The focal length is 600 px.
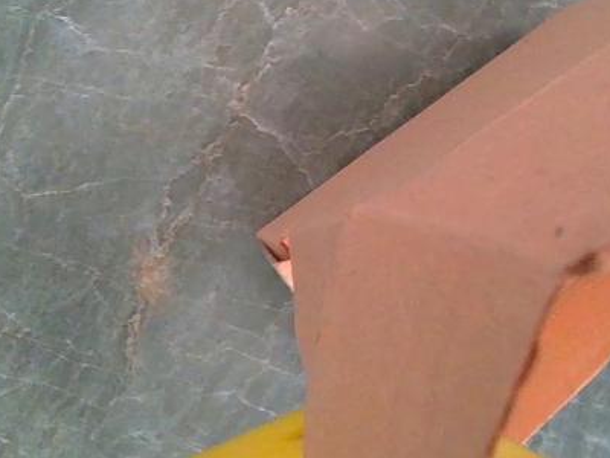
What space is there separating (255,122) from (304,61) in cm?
2.8

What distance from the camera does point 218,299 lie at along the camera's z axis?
0.678 feet

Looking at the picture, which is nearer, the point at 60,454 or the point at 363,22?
the point at 60,454

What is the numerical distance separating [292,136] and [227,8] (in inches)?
1.89

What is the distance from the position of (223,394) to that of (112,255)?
0.199 ft

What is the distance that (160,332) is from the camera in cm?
20.1

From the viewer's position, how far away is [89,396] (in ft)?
0.642

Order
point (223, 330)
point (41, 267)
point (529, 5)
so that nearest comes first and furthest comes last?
point (41, 267) → point (223, 330) → point (529, 5)

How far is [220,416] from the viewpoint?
0.210 meters

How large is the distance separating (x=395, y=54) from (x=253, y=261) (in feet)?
0.306

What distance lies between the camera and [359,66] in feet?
0.709

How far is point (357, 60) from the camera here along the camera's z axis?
0.216m

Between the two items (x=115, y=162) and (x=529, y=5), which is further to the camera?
(x=529, y=5)

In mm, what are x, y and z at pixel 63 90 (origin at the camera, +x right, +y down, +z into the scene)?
(-74, -42, 185)

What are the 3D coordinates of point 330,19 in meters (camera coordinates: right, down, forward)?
(0.009, -0.075, 0.211)

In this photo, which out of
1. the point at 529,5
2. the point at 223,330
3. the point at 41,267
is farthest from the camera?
the point at 529,5

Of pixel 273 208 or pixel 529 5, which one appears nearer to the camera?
pixel 273 208

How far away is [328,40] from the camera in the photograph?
211mm

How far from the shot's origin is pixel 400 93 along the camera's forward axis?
223 millimetres

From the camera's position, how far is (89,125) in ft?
0.617

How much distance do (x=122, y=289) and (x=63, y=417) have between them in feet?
0.141

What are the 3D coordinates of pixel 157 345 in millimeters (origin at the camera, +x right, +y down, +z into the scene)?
(-48, 38, 201)

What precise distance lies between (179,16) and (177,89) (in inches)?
0.94
